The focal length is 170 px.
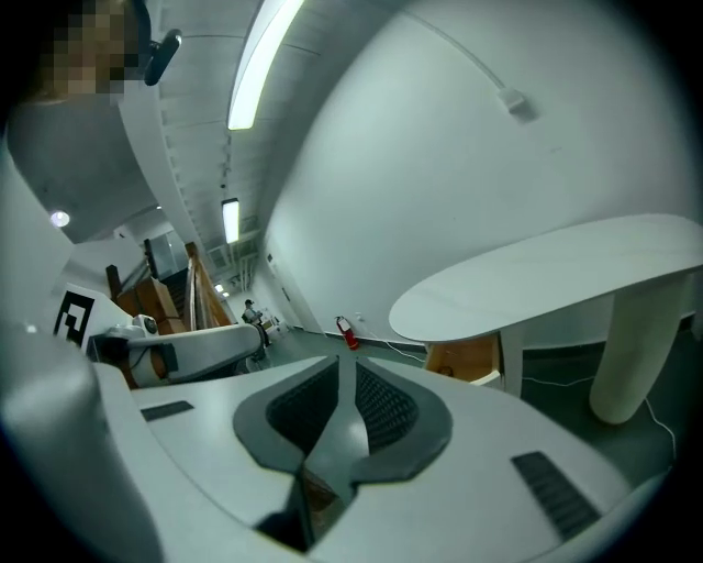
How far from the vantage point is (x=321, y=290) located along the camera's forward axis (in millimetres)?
2174

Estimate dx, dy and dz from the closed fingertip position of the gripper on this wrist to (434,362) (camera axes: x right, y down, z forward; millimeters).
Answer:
(297, 242, 402)

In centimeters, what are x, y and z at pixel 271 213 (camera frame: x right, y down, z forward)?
(-121.0, -97.4, 230.3)

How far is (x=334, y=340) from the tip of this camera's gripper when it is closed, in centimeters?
269.7

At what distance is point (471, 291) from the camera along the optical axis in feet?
1.52

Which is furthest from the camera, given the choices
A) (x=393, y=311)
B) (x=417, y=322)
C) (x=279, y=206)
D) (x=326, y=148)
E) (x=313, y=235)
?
(x=279, y=206)

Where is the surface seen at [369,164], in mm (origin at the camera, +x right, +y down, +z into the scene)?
(116, -719, 932)

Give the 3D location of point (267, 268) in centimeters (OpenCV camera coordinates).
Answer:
(-202.0, -21.4, 375.4)

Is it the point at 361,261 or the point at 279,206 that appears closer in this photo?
the point at 361,261

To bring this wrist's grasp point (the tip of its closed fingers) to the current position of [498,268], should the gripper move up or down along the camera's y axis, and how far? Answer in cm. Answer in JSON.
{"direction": "up", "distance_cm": 8.5}

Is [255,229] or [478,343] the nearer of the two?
[478,343]

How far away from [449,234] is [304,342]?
126.61 inches

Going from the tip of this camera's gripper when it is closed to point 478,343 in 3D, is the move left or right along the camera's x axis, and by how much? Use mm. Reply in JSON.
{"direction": "right", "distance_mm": 465}

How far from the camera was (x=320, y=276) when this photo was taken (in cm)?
203.2

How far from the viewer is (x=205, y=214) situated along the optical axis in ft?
6.10

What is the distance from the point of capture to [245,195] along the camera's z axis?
2068 mm

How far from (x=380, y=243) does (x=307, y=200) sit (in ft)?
3.07

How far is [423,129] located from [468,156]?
266mm

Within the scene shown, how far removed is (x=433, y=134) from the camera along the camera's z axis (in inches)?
23.98

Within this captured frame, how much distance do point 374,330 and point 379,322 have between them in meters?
0.18

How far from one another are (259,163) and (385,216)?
1785mm

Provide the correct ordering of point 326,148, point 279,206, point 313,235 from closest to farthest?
1. point 326,148
2. point 313,235
3. point 279,206

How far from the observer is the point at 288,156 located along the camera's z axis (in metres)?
1.46

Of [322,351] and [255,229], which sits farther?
[255,229]

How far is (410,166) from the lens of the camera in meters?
0.77

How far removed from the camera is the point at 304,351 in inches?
109.94

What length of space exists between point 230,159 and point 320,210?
1.18m
